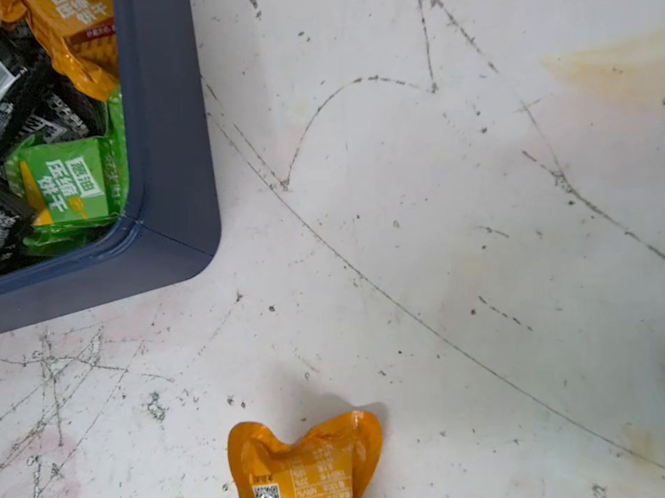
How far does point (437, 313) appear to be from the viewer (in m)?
0.187

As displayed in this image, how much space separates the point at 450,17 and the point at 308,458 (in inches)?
6.90

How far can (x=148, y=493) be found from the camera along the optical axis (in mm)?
201

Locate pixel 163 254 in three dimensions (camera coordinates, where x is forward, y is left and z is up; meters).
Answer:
(0.188, 0.069, -0.003)

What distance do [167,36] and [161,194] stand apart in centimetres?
7.8

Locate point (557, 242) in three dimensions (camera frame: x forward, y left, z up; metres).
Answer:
(0.181, -0.082, 0.001)

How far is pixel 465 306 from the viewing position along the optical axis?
0.605 ft

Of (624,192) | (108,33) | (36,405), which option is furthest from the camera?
(36,405)

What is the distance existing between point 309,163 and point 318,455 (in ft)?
0.381

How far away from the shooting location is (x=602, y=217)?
7.06 inches

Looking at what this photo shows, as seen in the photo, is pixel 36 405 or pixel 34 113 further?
pixel 36 405

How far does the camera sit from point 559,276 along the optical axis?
179 millimetres

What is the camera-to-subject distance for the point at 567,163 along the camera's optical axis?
18.6 cm

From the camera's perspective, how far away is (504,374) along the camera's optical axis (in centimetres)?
17.6

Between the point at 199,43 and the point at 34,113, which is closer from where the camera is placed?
the point at 34,113

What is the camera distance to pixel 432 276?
190mm

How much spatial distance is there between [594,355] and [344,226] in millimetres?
103

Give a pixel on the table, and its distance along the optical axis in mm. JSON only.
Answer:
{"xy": [509, 259], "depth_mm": 184}

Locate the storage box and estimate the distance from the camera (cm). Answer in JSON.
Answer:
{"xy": [174, 112], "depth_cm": 20.1}
